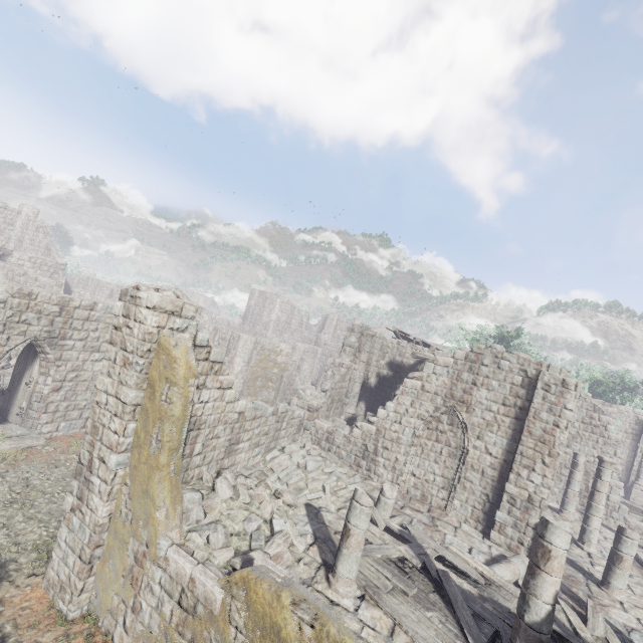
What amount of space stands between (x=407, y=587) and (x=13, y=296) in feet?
53.4

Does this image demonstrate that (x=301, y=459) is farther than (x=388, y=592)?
Yes

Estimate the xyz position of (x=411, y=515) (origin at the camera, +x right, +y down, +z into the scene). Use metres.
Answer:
(3.36, 7.27, 12.02)

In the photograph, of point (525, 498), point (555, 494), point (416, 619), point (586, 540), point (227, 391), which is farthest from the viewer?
point (555, 494)

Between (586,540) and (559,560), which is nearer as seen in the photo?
(559,560)

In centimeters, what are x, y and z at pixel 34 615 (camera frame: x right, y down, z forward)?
(-611, 626, 685)

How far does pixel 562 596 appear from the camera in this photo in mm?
9695

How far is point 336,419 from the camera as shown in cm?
1597

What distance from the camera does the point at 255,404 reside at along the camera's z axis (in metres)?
12.9

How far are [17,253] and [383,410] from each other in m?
32.8

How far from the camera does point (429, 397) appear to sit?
1390 centimetres

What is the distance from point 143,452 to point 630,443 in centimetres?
3428

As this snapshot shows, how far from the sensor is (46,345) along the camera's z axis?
1348cm

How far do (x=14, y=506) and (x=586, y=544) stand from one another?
21.2m

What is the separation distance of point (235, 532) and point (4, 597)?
4.98 meters

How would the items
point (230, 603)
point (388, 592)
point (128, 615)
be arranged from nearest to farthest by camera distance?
1. point (230, 603)
2. point (128, 615)
3. point (388, 592)

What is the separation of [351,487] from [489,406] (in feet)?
21.0

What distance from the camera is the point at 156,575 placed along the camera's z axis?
647cm

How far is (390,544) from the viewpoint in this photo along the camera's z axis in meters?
9.52

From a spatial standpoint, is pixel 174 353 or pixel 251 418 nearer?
pixel 174 353

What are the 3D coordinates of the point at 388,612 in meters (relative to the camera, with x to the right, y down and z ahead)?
(1.49, 6.50, 7.19)

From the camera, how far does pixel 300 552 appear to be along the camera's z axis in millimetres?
8430

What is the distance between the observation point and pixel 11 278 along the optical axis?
2273cm
